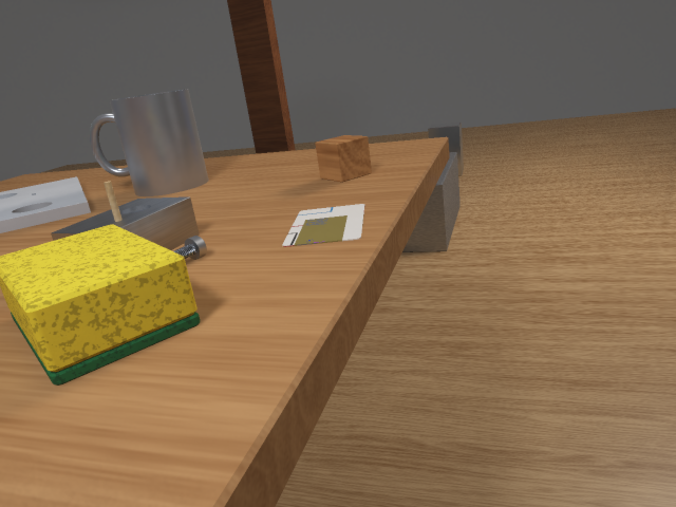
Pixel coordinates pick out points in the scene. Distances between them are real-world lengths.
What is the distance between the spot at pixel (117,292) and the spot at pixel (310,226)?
roughly 7.1 in
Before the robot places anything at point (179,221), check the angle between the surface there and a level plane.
roughly 90°
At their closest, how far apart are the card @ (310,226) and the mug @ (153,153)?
roughly 8.3 in
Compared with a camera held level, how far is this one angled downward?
roughly 20°
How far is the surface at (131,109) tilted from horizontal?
roughly 90°
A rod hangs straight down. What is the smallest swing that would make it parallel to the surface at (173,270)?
roughly 0°
